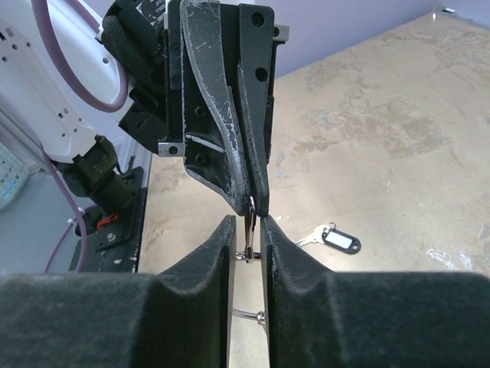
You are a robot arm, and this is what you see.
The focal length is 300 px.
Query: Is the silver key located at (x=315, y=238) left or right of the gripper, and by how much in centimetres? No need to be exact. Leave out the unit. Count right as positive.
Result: 8
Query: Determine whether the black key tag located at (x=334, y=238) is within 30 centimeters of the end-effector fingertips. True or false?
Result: true
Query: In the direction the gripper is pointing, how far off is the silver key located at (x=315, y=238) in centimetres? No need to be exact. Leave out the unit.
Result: 11
